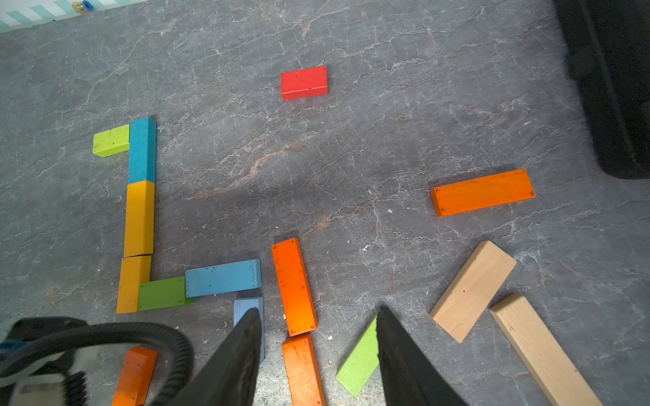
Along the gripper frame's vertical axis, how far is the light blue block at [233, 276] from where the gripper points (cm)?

10.2 cm down

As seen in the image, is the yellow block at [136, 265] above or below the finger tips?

Above

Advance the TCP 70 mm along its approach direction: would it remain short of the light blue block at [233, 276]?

Yes

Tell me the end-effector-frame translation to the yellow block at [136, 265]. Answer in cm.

22.8 cm to the left, 10.9 cm down, 15.1 cm forward

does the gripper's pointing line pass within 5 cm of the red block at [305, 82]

No

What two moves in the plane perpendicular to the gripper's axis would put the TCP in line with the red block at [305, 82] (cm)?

2.1 cm to the left, 8.0 cm up

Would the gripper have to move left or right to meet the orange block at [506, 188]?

Right

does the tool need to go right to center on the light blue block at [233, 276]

No

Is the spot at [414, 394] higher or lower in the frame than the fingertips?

Lower

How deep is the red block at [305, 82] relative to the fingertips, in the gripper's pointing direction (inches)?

10.2 in

